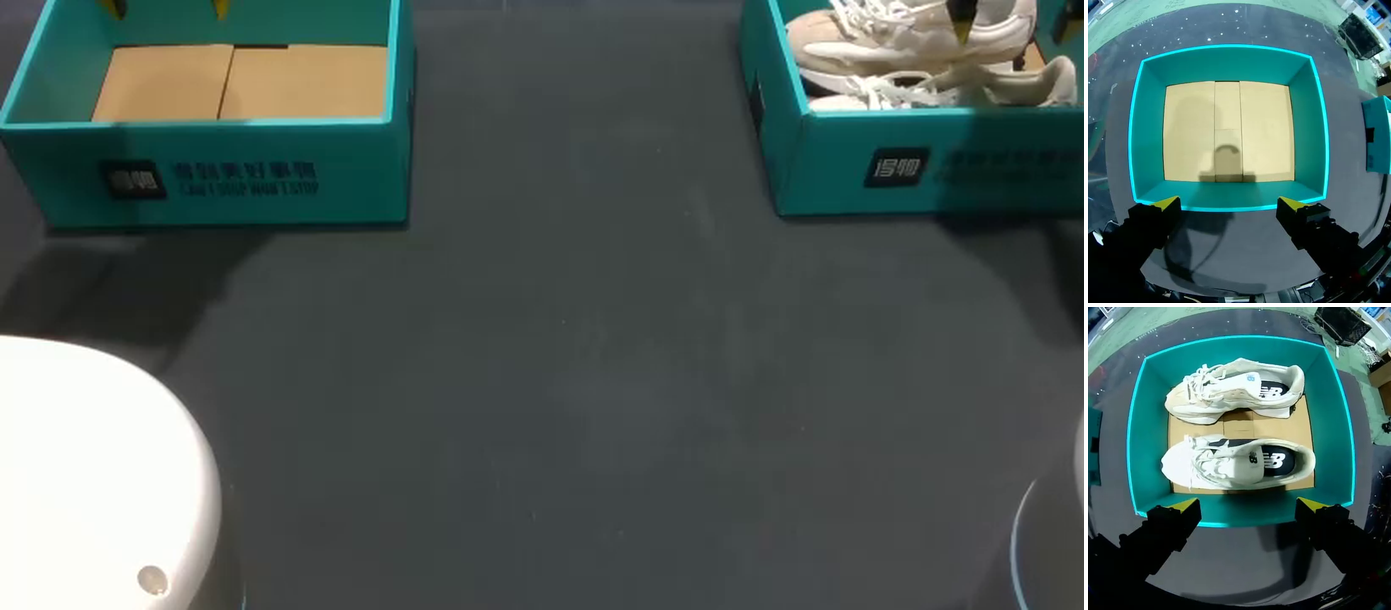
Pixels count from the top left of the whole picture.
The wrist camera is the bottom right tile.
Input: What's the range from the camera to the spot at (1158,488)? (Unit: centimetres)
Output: Looks like 24 cm.
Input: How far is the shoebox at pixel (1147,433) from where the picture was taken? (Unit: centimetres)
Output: Around 21 cm.
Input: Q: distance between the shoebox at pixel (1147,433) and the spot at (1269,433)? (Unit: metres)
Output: roughly 0.26 m
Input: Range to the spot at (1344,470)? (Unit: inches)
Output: Roughly 7 in from the viewpoint.
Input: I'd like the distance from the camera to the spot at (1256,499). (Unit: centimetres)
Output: Looks like 25 cm.
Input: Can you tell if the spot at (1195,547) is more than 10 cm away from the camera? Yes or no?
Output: yes
